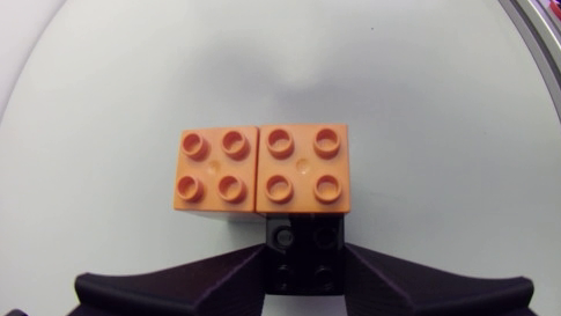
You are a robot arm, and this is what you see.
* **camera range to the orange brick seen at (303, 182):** 87 mm
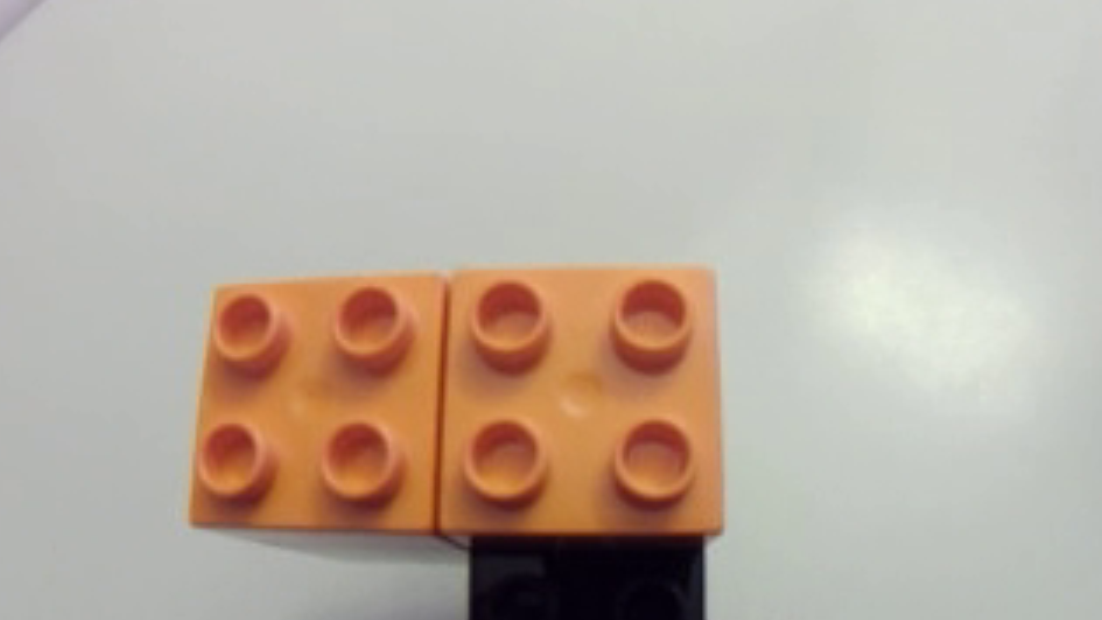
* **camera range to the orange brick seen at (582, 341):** 90 mm
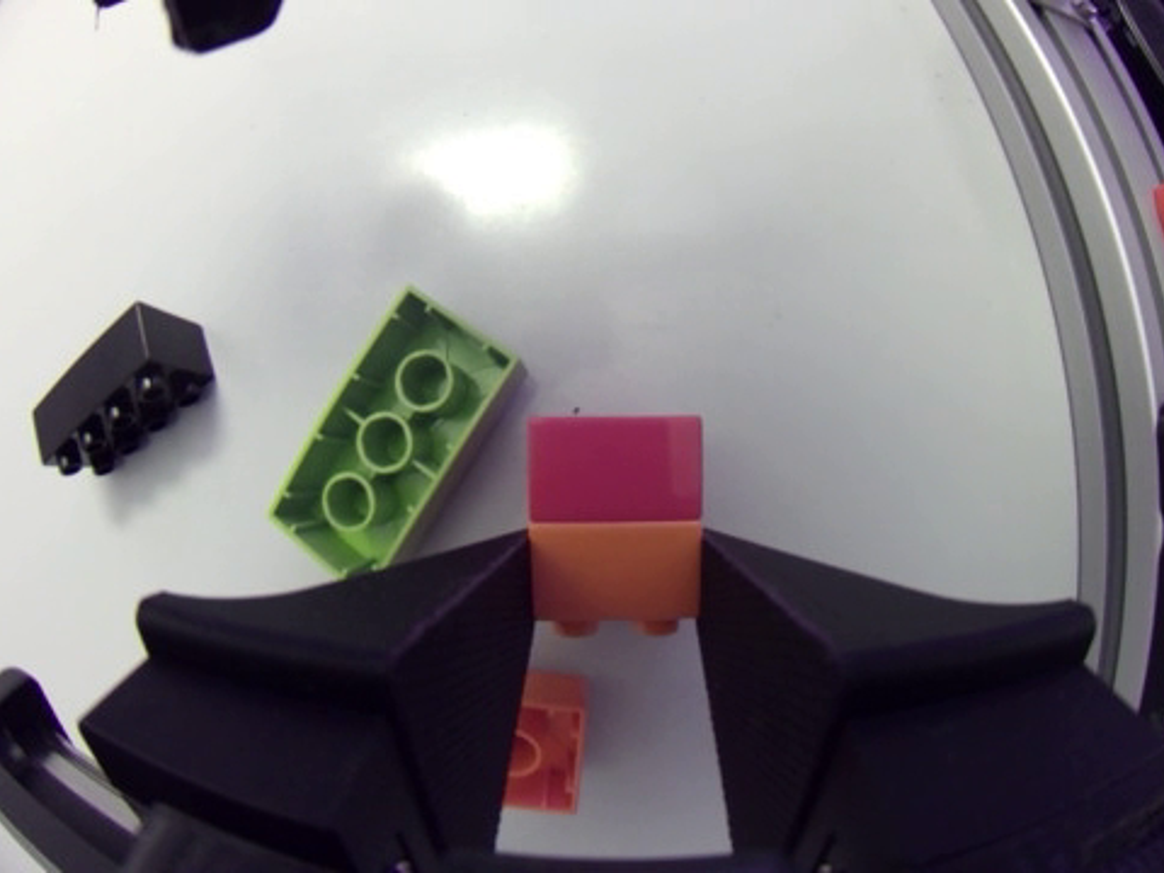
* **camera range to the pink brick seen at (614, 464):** 108 mm
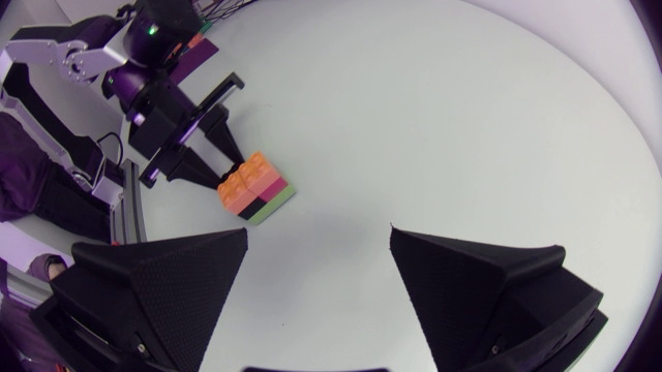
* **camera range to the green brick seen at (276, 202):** 252 mm
